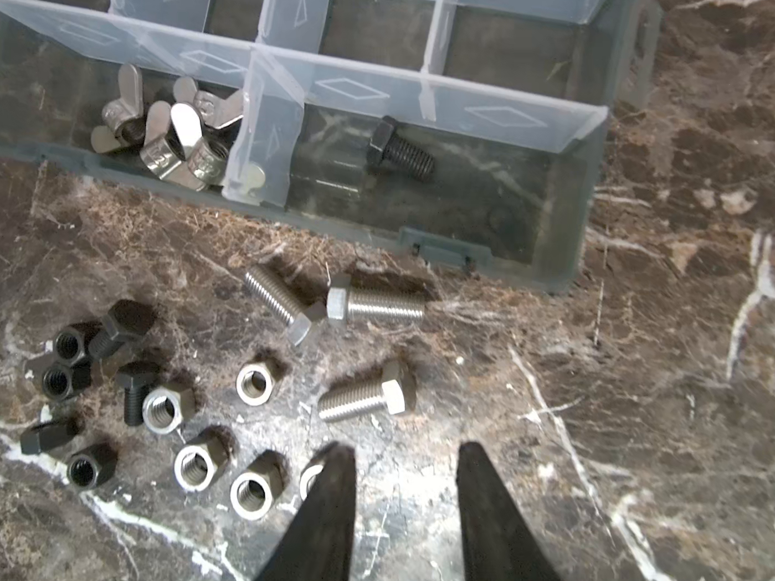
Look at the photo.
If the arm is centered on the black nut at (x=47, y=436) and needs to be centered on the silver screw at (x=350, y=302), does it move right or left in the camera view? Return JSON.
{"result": "right"}

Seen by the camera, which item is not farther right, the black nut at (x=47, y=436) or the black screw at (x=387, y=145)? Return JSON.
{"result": "the black nut"}

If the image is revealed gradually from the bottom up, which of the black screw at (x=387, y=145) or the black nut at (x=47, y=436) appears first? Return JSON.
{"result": "the black nut"}

